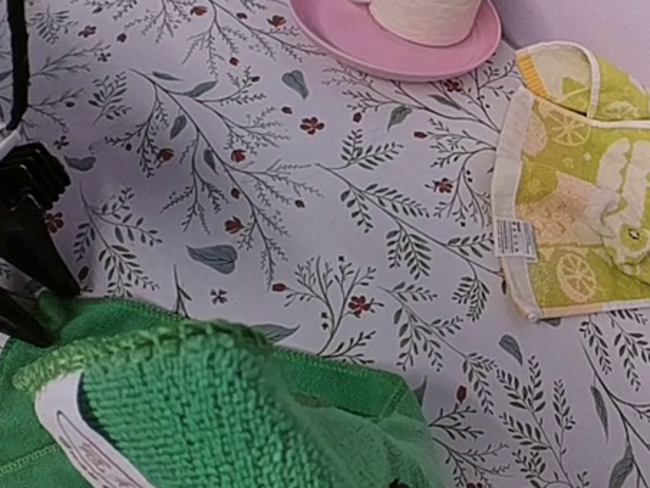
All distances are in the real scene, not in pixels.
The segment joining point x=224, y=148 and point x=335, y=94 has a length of 100 mm.
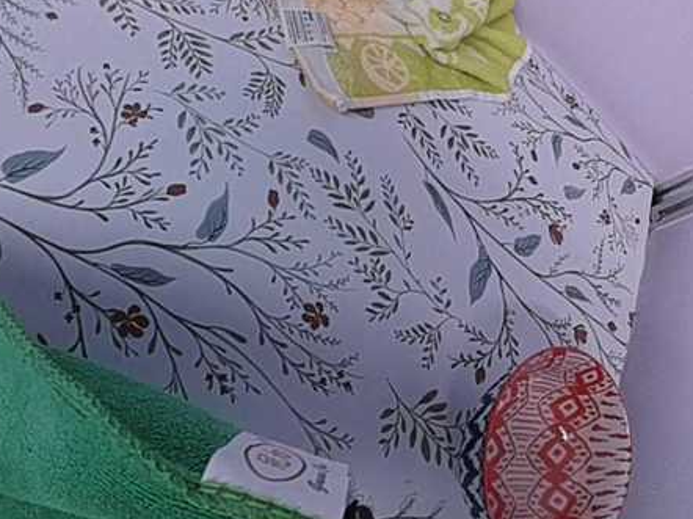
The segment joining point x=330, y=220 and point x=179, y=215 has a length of 80 mm.
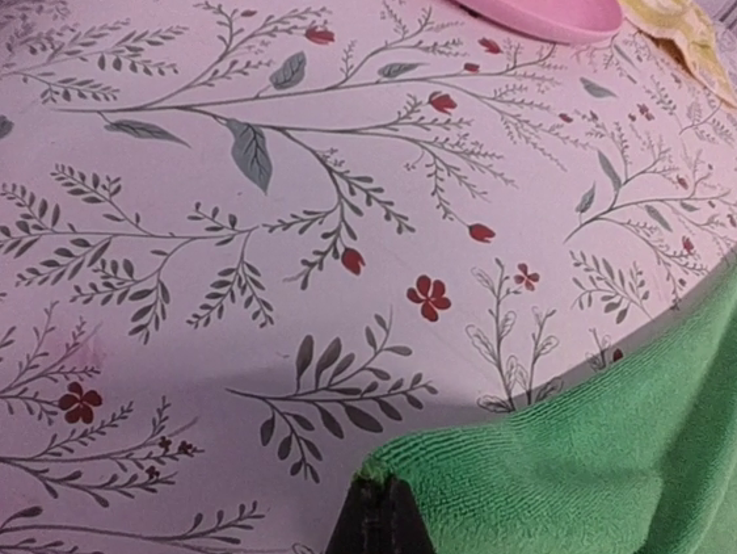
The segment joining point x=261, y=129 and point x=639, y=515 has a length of 222 mm.
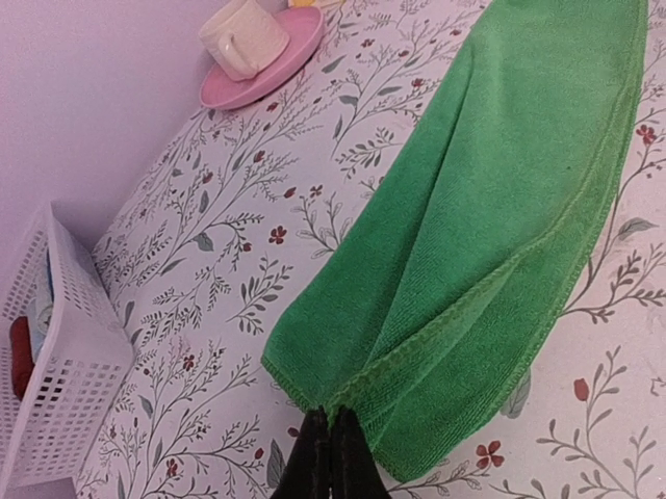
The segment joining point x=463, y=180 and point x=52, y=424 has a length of 392 mm.
